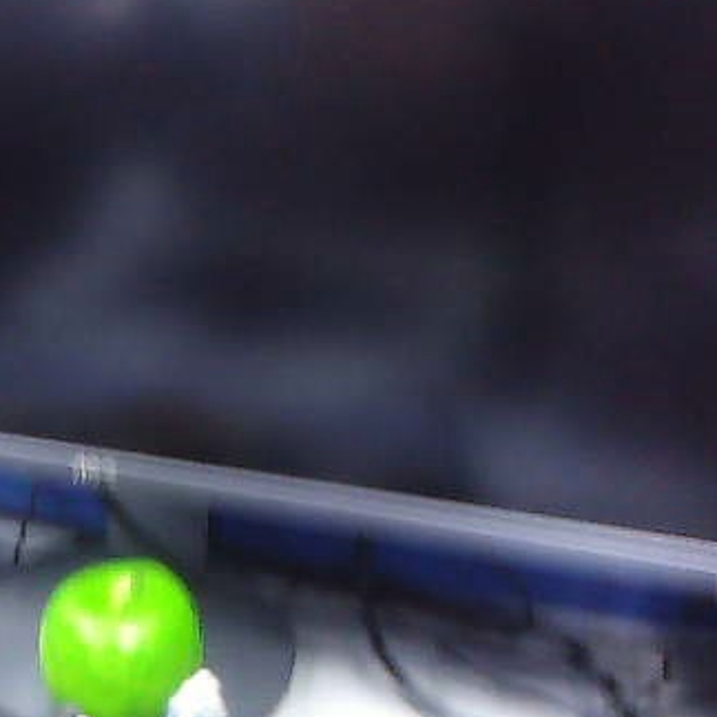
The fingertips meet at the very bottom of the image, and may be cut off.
Operator: Tell me the distance between the camera and the green ball at (122, 640).
Robot: Around 46.8 centimetres
Operator: Left or right: which way must the jaws travel to line up with the green ball at (122, 640)?
Robot: Left
